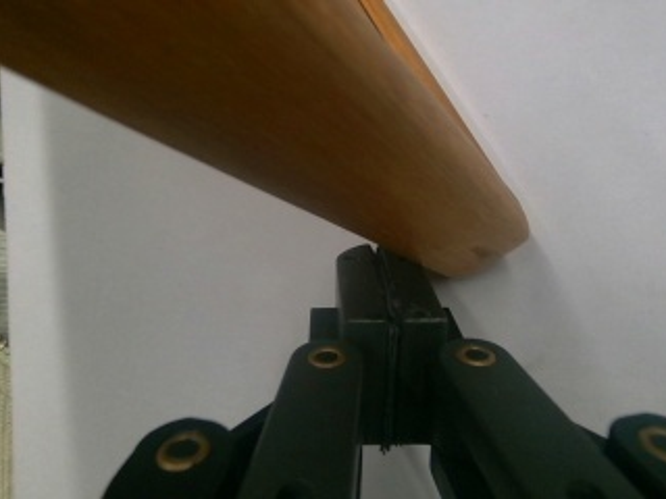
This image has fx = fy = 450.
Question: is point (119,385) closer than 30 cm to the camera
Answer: yep

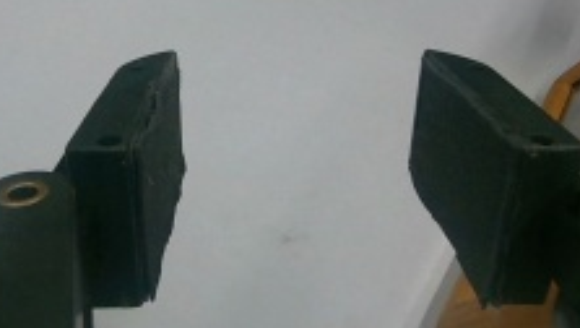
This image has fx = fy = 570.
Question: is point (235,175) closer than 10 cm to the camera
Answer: nope

